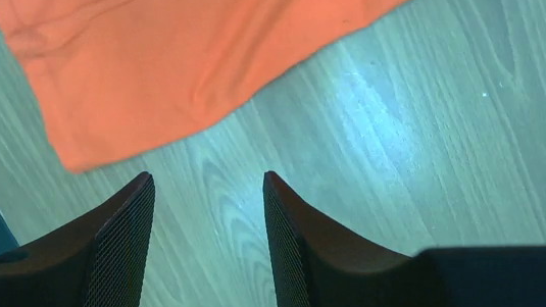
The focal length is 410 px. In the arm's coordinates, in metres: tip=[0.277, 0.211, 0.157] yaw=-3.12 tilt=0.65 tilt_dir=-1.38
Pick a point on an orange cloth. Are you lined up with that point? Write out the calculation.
Orange cloth: at (152, 2)
Where the gripper would land if it went straight down: (239, 110)
Offset right in the picture ≈ -0.058 m
Offset up in the picture ≈ 0.073 m
Picture right, in the arm's axes = (cos(yaw), sin(yaw)) = (cos(-3.12), sin(-3.12)) = (-1.000, -0.022)
Picture up, in the arm's axes = (-sin(yaw), cos(yaw)) = (0.022, -1.000)
Move = offset right × picture right + offset up × picture up = -0.058 × (-1.000, -0.022) + 0.073 × (0.022, -1.000) = (0.060, -0.072) m
Goal = tip + move = (0.277, 0.211) + (0.060, -0.072) = (0.337, 0.139) m
Length of the move = √(0.060² + (-0.072)²) = 0.094 m
Lined up (within 0.02 m)? 0.094 ≥ 0.02, so no
